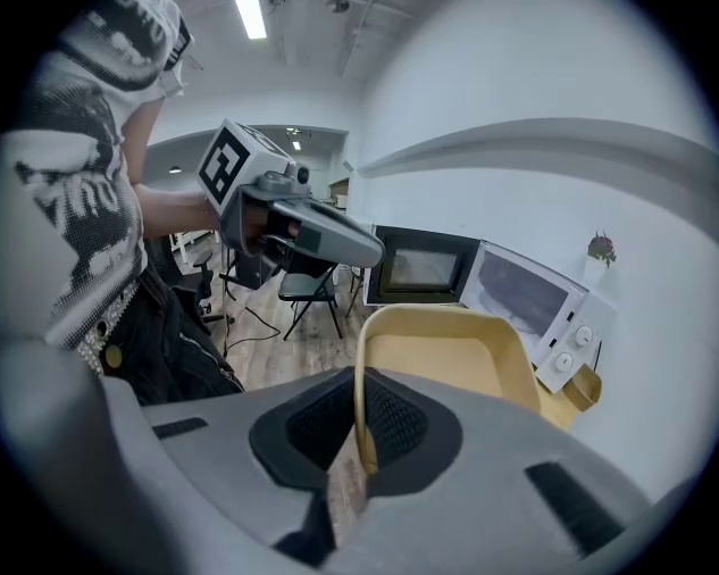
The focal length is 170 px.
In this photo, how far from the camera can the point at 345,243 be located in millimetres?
138

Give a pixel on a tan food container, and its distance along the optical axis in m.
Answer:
[449,361], 0.134 m

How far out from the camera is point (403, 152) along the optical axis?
127.4cm

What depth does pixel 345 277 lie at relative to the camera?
232.0cm

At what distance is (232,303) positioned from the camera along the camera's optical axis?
1.527m

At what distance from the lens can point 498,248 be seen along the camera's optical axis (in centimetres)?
42.6

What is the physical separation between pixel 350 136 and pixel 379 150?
4.116ft

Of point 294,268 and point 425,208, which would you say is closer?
point 294,268

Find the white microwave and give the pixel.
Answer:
[527,302]

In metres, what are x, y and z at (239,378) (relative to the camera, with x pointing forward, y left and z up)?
(0.897, 0.774, -0.592)

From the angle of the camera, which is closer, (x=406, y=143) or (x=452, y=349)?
(x=452, y=349)

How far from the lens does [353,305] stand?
180.0cm

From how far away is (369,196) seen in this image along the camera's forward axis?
2453 millimetres

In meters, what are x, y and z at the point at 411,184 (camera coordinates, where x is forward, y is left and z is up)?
(1.391, -0.478, 0.940)

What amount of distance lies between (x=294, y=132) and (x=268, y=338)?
5.265m

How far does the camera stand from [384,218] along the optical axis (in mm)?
2014

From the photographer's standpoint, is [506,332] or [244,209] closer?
[244,209]

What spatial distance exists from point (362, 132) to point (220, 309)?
3167 millimetres

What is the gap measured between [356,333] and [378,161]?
76.75 inches
